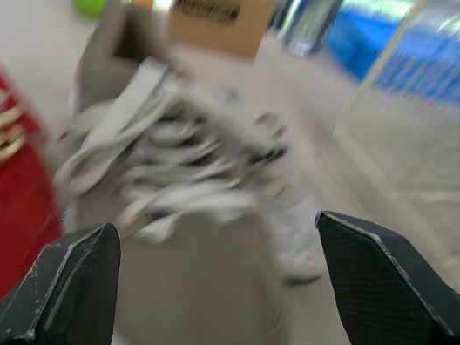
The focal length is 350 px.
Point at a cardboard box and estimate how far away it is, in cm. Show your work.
Location: (230, 26)
Edge pixels: (169, 28), (266, 28)
Span in pixels = 266 - 169 = 97 px
Real span ~ 12.1 cm
Distance = focal length * real span / span in pixels = 350 * 12.1 / 97 = 43.7 cm
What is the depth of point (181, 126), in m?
0.186
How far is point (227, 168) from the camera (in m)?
0.184
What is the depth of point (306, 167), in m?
0.301
